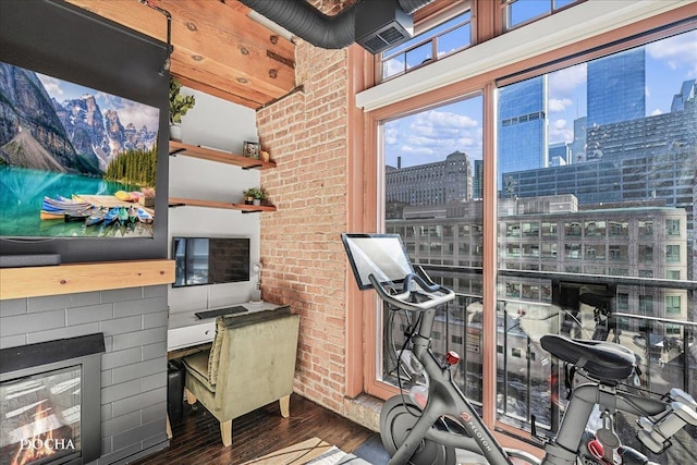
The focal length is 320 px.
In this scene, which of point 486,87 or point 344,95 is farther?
point 344,95

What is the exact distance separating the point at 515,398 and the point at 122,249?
2736 mm

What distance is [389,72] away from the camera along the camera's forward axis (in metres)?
2.67

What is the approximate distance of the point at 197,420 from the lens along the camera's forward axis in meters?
2.58

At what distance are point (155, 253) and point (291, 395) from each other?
6.05 feet

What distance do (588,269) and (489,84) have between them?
50.6 inches

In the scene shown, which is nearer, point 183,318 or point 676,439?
point 676,439

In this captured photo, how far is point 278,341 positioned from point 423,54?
2.49 m

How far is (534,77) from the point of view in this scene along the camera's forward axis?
195 cm

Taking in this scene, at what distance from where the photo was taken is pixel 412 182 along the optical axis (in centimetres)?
254

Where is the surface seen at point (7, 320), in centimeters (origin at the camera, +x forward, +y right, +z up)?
(167, -179, -46)

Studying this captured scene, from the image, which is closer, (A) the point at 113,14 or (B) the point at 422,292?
(B) the point at 422,292

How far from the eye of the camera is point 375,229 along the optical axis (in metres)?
2.67

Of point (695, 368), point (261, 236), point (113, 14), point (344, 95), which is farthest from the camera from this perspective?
point (261, 236)

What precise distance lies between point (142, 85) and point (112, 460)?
7.98 feet

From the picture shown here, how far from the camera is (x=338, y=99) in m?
2.75

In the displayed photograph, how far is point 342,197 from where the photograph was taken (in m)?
2.67

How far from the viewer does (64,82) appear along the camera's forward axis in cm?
185

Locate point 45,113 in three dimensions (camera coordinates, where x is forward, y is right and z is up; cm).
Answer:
(178, -170, 66)

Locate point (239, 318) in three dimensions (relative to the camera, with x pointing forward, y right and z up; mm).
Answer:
(2320, -797, -627)

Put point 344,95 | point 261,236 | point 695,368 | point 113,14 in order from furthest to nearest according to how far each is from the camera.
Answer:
point 261,236 > point 344,95 > point 113,14 > point 695,368

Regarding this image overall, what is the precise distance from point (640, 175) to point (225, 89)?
131 inches

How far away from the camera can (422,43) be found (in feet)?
8.07
